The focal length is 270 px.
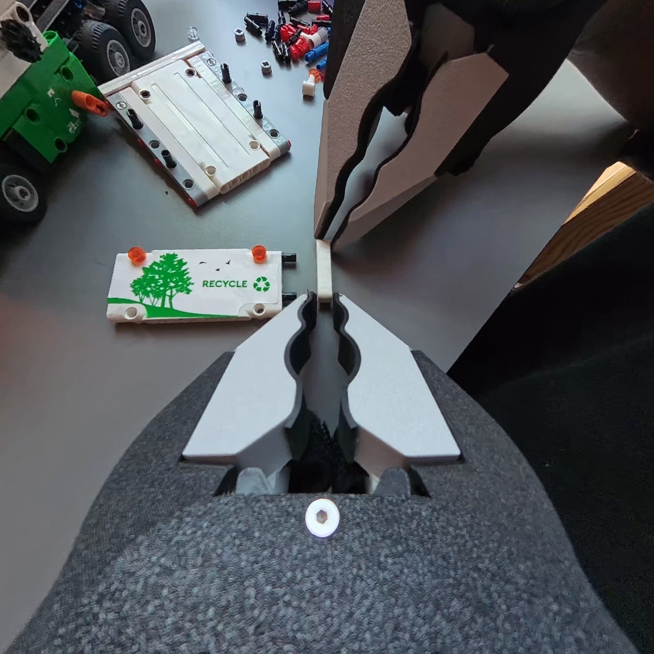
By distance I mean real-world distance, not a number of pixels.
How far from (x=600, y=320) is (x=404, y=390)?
0.142m

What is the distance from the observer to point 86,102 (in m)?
0.155

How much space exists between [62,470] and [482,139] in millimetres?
238

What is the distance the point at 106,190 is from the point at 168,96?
7.0 centimetres

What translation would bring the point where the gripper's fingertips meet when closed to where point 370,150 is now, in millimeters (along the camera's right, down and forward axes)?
(30, -108, 37)

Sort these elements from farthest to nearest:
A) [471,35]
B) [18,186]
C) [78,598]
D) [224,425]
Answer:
1. [18,186]
2. [471,35]
3. [224,425]
4. [78,598]

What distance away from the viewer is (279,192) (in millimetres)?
175

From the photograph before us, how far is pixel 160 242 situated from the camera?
161mm

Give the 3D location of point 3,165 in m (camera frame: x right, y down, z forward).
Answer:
(-0.161, -0.080, 0.136)

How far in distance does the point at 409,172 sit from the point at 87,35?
20.7cm

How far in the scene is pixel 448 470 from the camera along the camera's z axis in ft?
0.201

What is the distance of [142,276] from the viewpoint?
14.6 centimetres

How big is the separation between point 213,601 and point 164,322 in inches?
5.32

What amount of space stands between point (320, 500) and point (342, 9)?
17.1 cm

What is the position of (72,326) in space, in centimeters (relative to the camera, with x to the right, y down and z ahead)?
(-13.4, 0.0, 14.4)

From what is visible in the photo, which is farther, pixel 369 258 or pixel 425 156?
pixel 369 258

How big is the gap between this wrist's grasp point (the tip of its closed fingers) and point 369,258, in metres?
0.040

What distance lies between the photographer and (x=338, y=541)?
4.7 cm

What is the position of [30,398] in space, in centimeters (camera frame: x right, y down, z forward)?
(-14.4, 3.5, 13.3)

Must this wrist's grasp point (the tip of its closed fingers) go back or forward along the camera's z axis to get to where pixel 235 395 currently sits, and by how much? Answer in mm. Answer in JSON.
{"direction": "back", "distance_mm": 74}

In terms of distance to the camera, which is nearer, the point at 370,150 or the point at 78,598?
the point at 78,598

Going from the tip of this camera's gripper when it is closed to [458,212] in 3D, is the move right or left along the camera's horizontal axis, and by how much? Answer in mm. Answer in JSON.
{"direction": "right", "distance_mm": 86}

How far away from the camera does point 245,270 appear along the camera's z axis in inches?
5.94

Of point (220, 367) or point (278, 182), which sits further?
point (278, 182)

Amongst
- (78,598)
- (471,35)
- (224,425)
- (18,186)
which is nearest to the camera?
(78,598)

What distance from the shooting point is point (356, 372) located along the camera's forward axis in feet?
0.308

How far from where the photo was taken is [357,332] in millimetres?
107
